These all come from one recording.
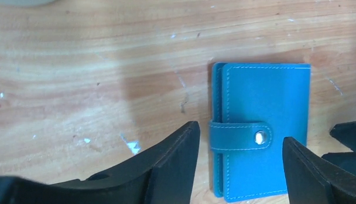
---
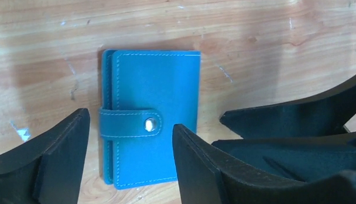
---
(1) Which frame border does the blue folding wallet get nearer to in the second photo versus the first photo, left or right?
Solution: left
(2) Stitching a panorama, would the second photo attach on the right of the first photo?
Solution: yes
